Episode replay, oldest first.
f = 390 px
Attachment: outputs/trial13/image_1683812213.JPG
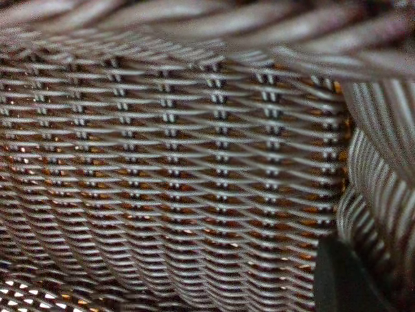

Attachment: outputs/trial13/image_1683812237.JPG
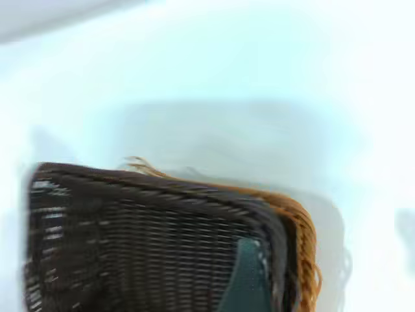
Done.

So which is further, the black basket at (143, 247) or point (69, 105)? Point (69, 105).
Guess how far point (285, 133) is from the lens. Approx. 43.2 cm.
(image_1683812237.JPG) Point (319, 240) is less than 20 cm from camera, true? Nope.
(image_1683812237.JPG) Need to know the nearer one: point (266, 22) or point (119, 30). Point (266, 22).
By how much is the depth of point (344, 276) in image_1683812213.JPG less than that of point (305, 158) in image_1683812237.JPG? 31.9 cm.
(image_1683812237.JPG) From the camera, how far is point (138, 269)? Approx. 48.7 cm.
